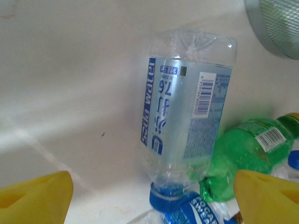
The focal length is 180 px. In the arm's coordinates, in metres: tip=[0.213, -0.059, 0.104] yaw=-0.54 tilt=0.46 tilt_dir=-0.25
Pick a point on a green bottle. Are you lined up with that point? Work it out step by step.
Green bottle: pixel (245, 149)
Going straight down, the gripper lands at: (111, 123)
Gap right in the picture ≈ 0.120 m
Gap up in the picture ≈ -0.033 m
Picture right, in the arm's axes = (cos(yaw), sin(yaw)) = (cos(-0.54), sin(-0.54)) = (0.858, -0.514)
Picture up, in the arm's axes = (-sin(yaw), cos(yaw)) = (0.514, 0.858)
Move = gap right × picture right + gap up × picture up = 0.120 × (0.858, -0.514) + (-0.033) × (0.514, 0.858) = (0.086, -0.090) m
New position = tip + move = (0.213, -0.059) + (0.086, -0.090) = (0.299, -0.149) m
Length of the move = √(0.086² + (-0.090)²) = 0.124 m
Lined up (within 0.02 m)? 0.124 ≥ 0.02, so no
